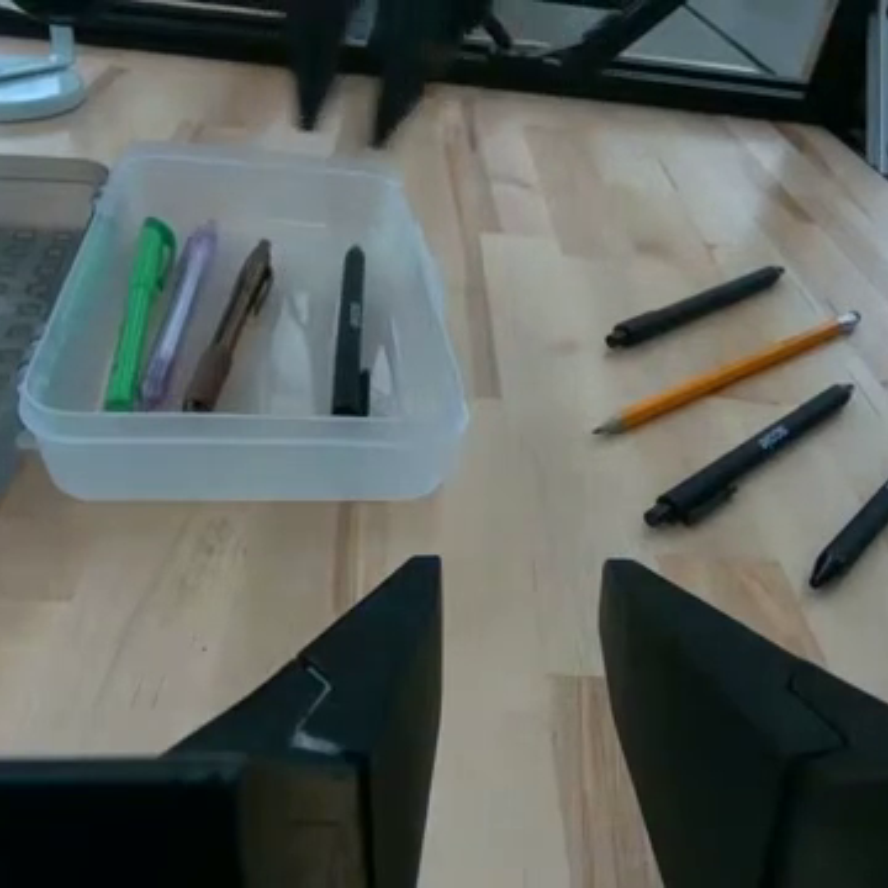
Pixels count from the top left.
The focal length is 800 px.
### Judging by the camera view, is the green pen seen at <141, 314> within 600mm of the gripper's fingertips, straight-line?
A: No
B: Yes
B: Yes

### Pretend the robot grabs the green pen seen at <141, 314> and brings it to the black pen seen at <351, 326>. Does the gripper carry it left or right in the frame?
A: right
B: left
A: right

